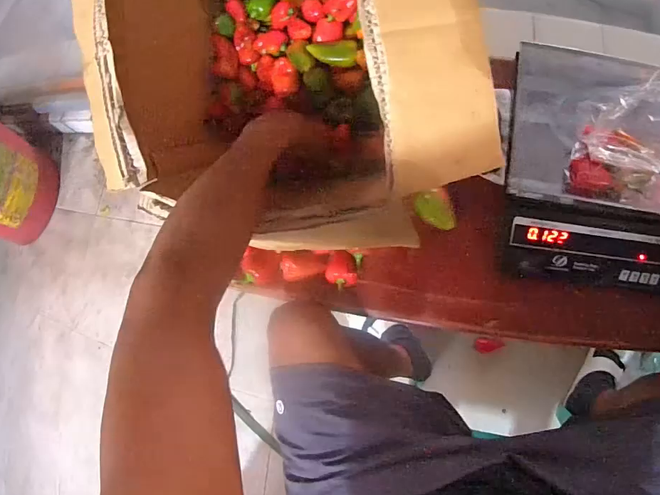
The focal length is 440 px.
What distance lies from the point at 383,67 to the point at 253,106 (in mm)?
366

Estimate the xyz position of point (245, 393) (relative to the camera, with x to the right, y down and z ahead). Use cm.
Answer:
(-22.7, 38.4, 110.1)

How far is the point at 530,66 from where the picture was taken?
498mm

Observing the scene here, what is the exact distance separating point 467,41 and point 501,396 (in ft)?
2.908

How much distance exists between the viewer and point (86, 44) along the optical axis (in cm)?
42.9

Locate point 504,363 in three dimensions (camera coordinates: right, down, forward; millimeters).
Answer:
(418, 291, 986)

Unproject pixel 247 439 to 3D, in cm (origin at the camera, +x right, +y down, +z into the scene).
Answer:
(-23.0, 50.9, 107.4)

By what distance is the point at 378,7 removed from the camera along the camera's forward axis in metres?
0.303

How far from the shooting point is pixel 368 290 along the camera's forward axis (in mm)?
616

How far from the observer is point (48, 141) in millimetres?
1584

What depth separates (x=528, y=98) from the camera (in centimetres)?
48.9

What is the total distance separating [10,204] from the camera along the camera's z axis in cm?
128.7

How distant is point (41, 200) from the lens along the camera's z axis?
1446 millimetres

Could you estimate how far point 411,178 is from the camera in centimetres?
36.2

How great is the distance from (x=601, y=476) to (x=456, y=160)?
41.0 centimetres
